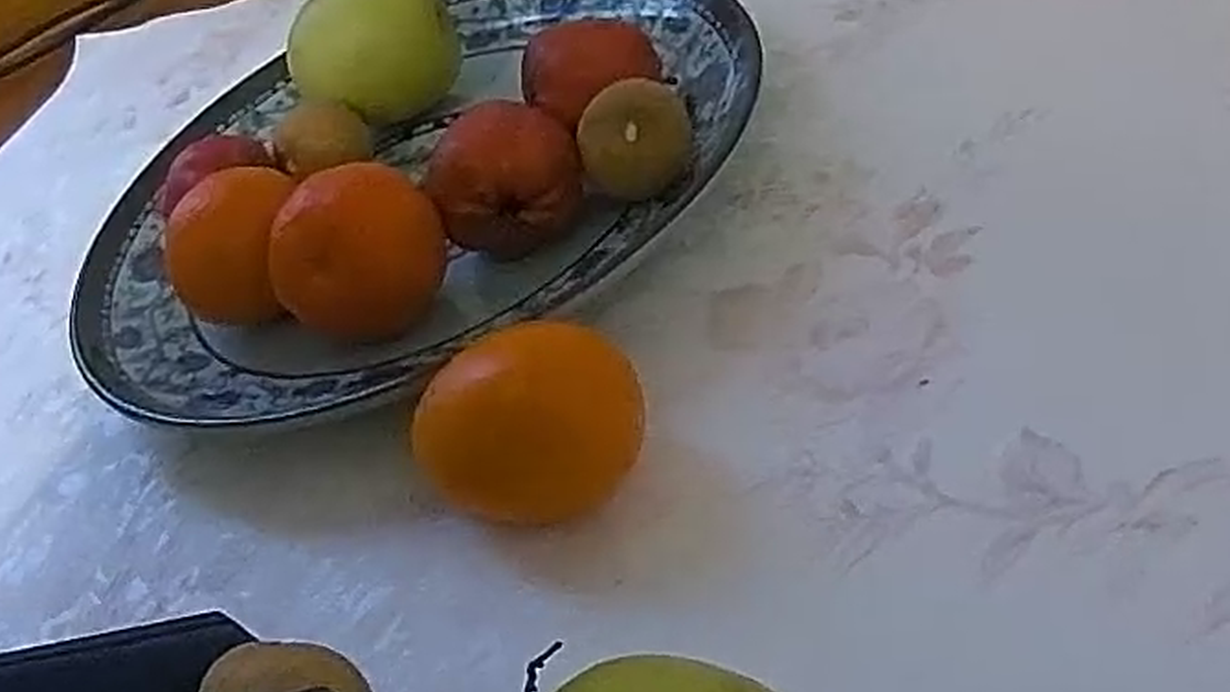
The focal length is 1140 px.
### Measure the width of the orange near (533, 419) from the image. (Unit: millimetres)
about 36 millimetres

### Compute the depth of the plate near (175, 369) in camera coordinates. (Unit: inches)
about 9.2 inches

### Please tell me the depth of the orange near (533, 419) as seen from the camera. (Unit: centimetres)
about 17.2 centimetres

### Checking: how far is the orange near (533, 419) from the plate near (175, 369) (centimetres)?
about 11.1 centimetres

